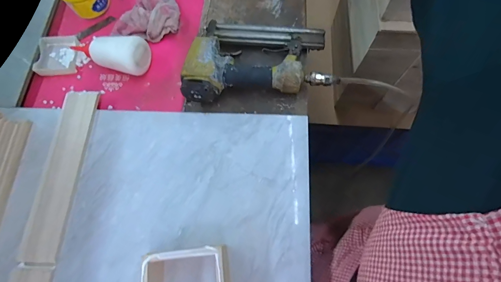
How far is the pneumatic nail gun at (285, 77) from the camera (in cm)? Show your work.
Endpoints: (181, 93), (335, 77)
Physical size ≈ 26.5 cm
Size in pixels = √((335 − 181)² + (93 − 77)²) = 155 px
Focal length ≈ 280 px
Distance = focal length × physical size / size in pixels = 280 × 26.5 / 155 = 47.9 cm
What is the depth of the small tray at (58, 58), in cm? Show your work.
Endpoints: (32, 69), (76, 69)
Physical size ≈ 8.7 cm
Size in pixels = 76 − 32 = 44 px
Distance = focal length × physical size / size in pixels = 280 × 8.7 / 44 = 55.4 cm
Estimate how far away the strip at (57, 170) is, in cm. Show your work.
Endpoints: (82, 91), (34, 263)
Physical size ≈ 28.7 cm
Size in pixels = √((82 − 34)² + (263 − 91)²) = 179 px
Distance = focal length × physical size / size in pixels = 280 × 28.7 / 179 = 44.9 cm
